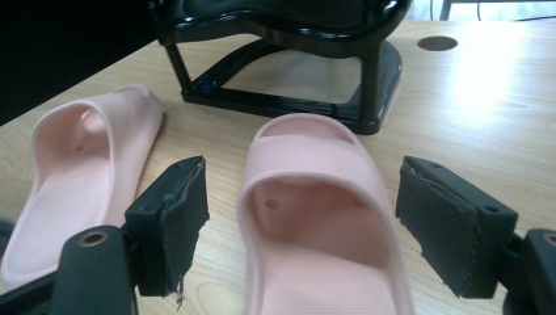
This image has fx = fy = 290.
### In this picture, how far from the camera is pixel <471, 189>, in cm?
7.1

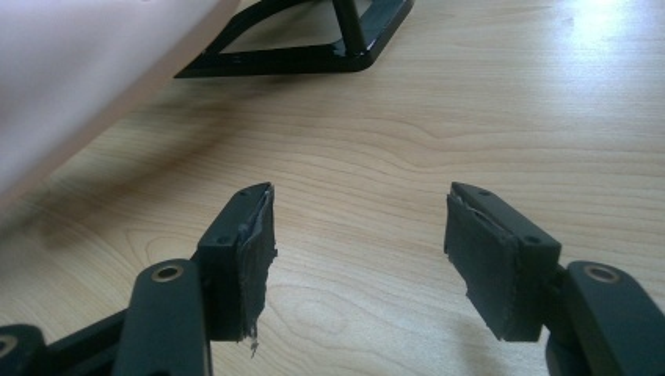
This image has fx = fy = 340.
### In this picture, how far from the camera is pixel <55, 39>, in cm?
17.8

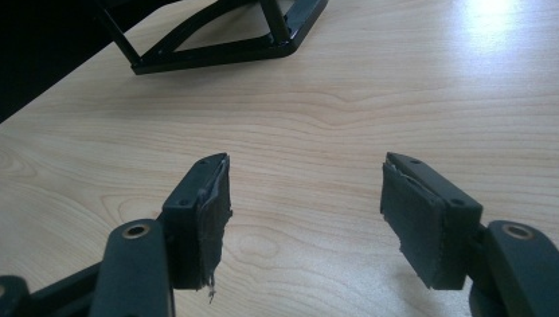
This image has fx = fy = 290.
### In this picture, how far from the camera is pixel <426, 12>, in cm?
26.0

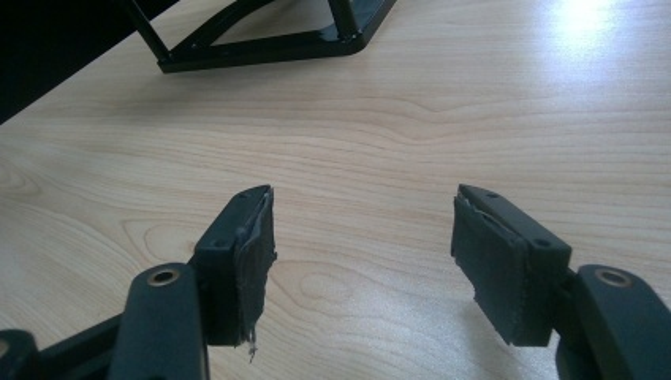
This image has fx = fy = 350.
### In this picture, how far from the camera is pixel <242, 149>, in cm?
24.1

